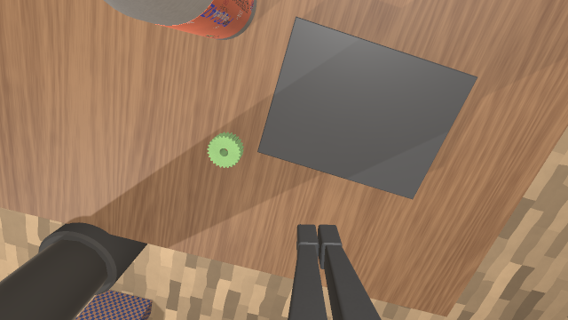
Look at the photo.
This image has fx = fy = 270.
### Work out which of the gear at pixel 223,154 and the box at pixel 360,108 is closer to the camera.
box

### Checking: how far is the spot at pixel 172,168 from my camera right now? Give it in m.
0.283

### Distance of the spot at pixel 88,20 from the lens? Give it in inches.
9.4

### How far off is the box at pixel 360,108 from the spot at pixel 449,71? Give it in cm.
6.9

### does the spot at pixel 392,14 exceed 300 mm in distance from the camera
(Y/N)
N

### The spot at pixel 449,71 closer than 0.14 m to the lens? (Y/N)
N

